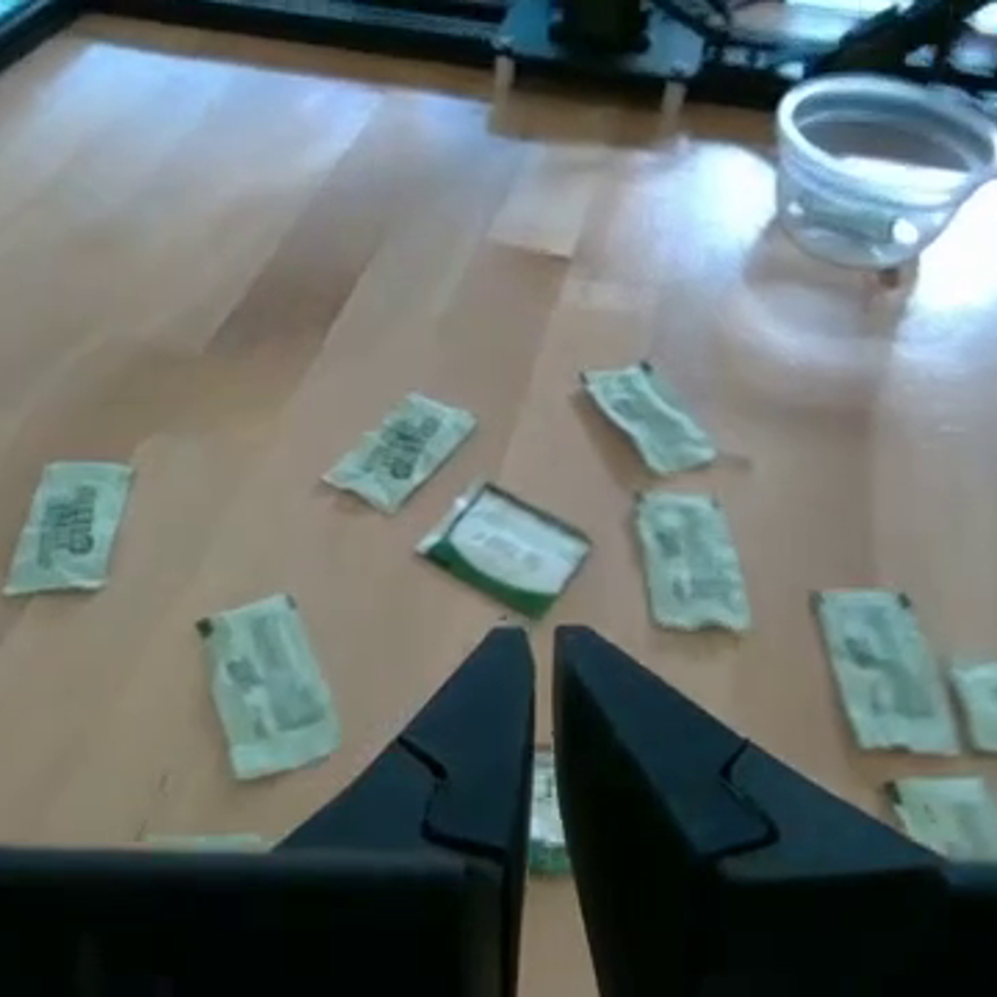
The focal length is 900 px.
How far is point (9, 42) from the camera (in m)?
0.578
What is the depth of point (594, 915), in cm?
8.3
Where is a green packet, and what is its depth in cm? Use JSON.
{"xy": [502, 544], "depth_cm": 32.4}
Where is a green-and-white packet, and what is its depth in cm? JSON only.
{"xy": [59, 555], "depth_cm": 31.8}
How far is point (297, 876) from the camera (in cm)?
3.4
